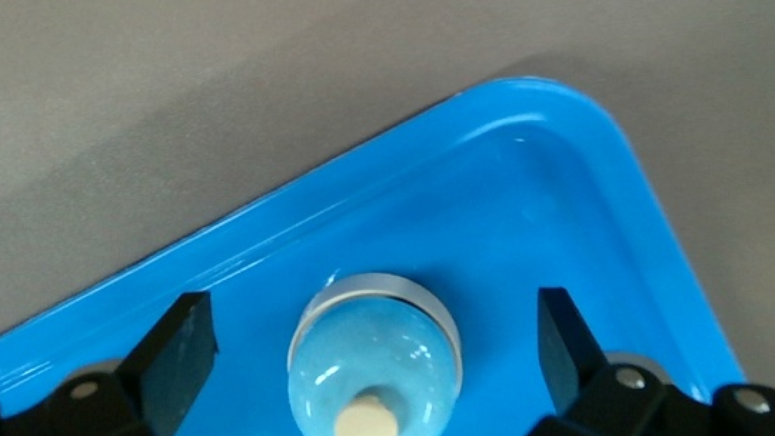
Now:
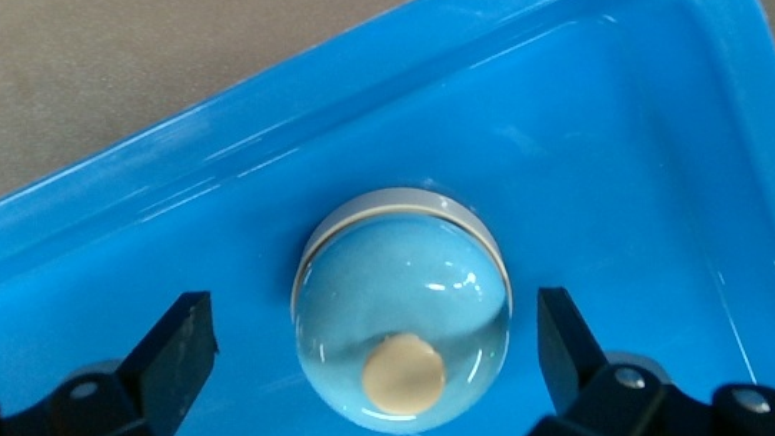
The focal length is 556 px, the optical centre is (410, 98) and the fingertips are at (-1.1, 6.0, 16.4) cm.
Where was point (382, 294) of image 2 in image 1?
[353, 363]
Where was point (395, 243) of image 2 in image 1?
[364, 322]
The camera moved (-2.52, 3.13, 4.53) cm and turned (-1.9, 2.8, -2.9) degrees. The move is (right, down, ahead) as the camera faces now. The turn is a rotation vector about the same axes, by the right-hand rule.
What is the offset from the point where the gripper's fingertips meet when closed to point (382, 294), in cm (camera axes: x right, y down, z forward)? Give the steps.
Match in image 1: (353, 363)
Lens distortion: small
Corrected for the turn = (353, 363) rotated by (1.9, -2.8, 2.9) degrees = (314, 339)
Parallax in x = 314 − 382 = -68 px
Pixels from centre = 314 − 410 = -96 px
Depth = (focal length × move right − pixels from centre × move ahead) ÷ parallax = (556 × (-2.52) − (-96) × 4.53) ÷ (-68) = (-1401.12 − (-434.88)) ÷ (-68) = -966.24 ÷ (-68) = 14.2 cm
Right of the camera = (x − centre x) × depth ÷ focal length = (382 − 410) × 14.2 ÷ 556 = -0.7 cm
Down from the camera = (y − centre y) × depth ÷ focal length = (294 − 98) × 14.2 ÷ 556 = 5.0 cm
Offset = (right, down, depth) − fingertips = (-0.7, 5.0, 14.2) − (-1.1, 6.0, 16.4) = (0.4, -1.0, -2.2) cm
Between the fingers? maybe
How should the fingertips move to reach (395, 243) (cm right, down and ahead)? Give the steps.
Match in image 1: (364, 322)
Lens distortion: small
Corrected for the turn = (364, 322) rotated by (1.9, -2.8, 2.9) degrees = (327, 299)
Parallax in x = 327 − 395 = -68 px
Pixels from centre = 327 − 410 = -83 px
Depth = (focal length × move right − pixels from centre × move ahead) ÷ parallax = (556 × (-2.52) − (-83) × 4.53) ÷ (-68) = (-1401.12 − (-375.99)) ÷ (-68) = -1025.13 ÷ (-68) = 15.1 cm
Right of the camera = (x − centre x) × depth ÷ focal length = (395 − 410) × 15.1 ÷ 556 = -0.4 cm
Down from the camera = (y − centre y) × depth ÷ focal length = (243 − 98) × 15.1 ÷ 556 = 3.9 cm
Offset = (right, down, depth) − fingertips = (-0.4, 3.9, 15.1) − (-1.1, 6.0, 16.4) = (0.7, -2.1, -1.3) cm
Between the fingers? no
